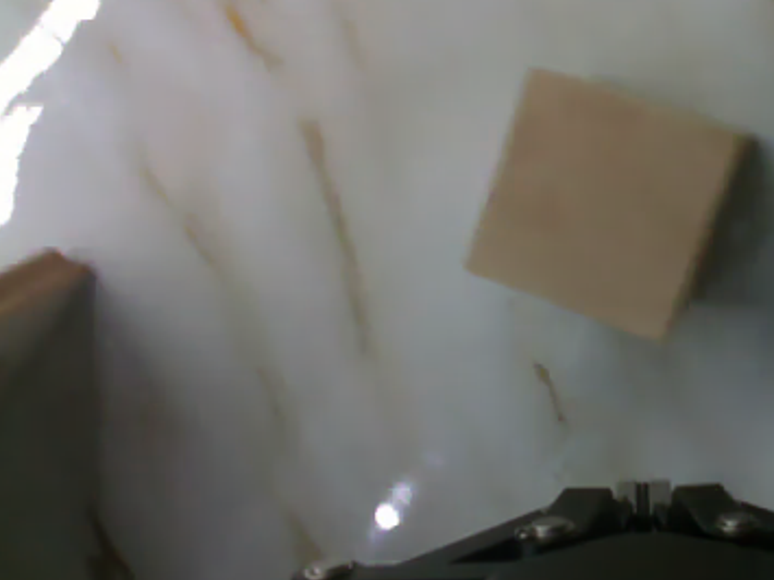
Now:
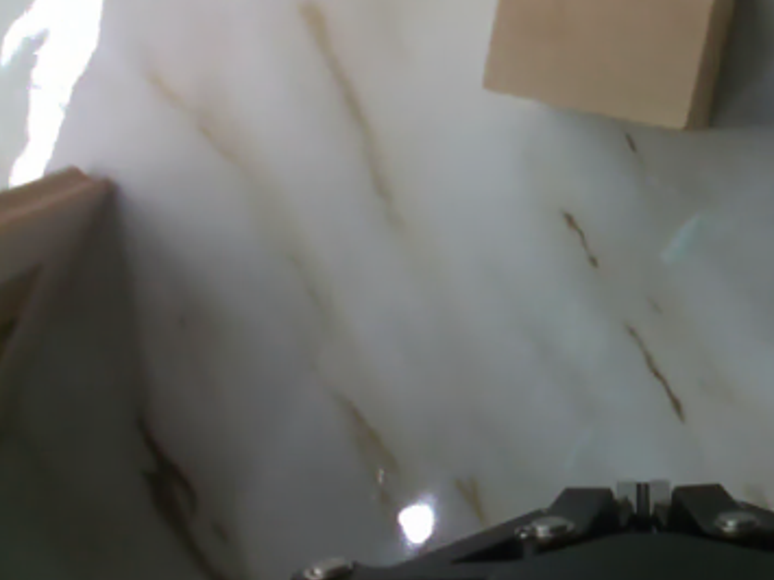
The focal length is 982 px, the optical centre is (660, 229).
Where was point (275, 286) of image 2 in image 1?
[240, 395]
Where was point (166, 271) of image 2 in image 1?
[134, 364]
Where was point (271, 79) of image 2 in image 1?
[261, 190]
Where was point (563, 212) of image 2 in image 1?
[537, 364]
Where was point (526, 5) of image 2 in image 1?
[518, 194]
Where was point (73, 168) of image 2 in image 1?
[53, 251]
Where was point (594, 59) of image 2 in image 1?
[580, 258]
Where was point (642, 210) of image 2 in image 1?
[617, 374]
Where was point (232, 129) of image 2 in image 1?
[216, 234]
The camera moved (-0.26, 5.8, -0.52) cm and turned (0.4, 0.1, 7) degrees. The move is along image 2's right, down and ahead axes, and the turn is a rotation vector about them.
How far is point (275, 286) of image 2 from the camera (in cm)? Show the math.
Same point in image 1: (240, 395)
Lens distortion: small
With the camera's turn undone = (240, 395) rotated by (-0.4, -0.1, -7) degrees = (261, 452)
Disparity in y = 452 - 286 = 166 px
Pixels from centre = 452 - 229 = 223 px
Depth = (focal length · move down - pixels from centre · move ahead) / disparity = (982 · 5.8 - 223 · (-0.52)) / 166 = (5695.6 - (-115.96)) / 166 = 5811.56 / 166 = 35.0 cm
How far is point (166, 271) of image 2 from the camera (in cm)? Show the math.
Same point in image 1: (134, 364)
Lens distortion: small
With the camera's turn undone = (134, 364) rotated by (-0.4, -0.1, -7) degrees = (152, 434)
Disparity in y = 434 - 271 = 163 px
Pixels from centre = 434 - 229 = 205 px
Depth = (focal length · move down - pixels from centre · move ahead) / disparity = (982 · 5.8 - 205 · (-0.52)) / 163 = (5695.6 - (-106.6)) / 163 = 5802.2 / 163 = 35.6 cm
